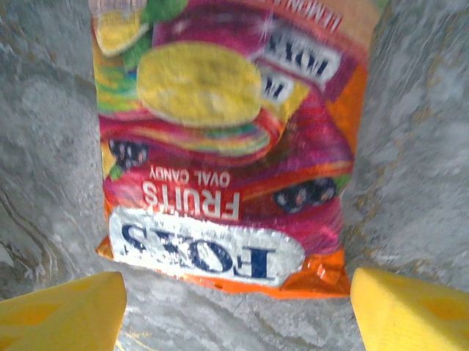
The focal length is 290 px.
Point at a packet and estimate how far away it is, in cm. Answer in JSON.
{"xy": [230, 99], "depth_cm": 10.6}
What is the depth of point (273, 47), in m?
0.100
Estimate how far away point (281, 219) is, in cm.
11.3
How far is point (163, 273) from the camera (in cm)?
17.2
